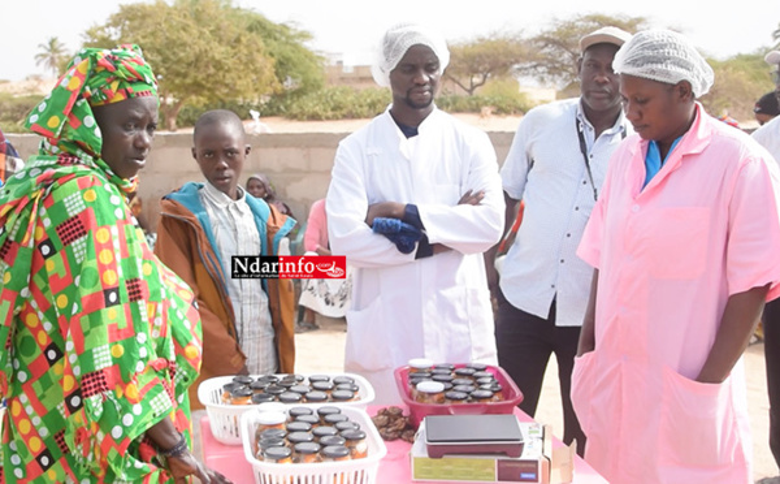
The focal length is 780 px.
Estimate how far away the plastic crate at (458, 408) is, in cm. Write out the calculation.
Endpoints: (402, 402), (517, 386)
Actual size ≈ 34.5 cm
Apparent size = sqrt((517 - 402)^2 + (402 - 386)^2) = 116 px
Distance = focal length * actual size / apparent size = 780 * 34.5 / 116 = 232.0 cm
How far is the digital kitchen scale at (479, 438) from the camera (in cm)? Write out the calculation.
Endpoints: (424, 436), (523, 435)
Actual size ≈ 25.3 cm
Apparent size = sqrt((523 - 424)^2 + (436 - 435)^2) = 99 px
Distance = focal length * actual size / apparent size = 780 * 25.3 / 99 = 199.3 cm
